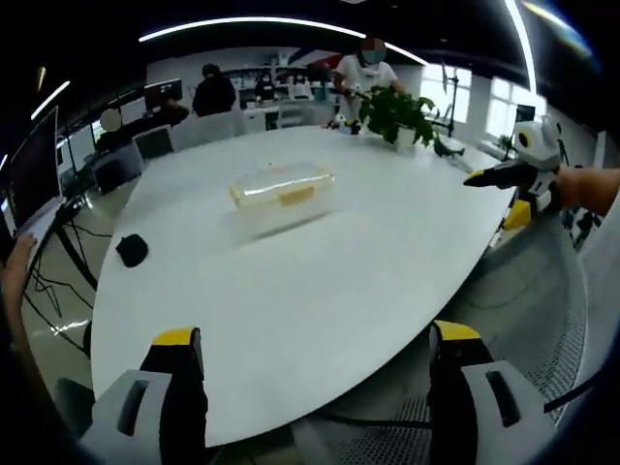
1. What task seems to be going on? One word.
Manipulation
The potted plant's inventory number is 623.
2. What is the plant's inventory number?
623
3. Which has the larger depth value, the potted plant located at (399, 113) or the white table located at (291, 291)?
the potted plant
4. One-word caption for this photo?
Workspace
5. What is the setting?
An indoor office or lab
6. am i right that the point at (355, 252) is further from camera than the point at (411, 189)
no
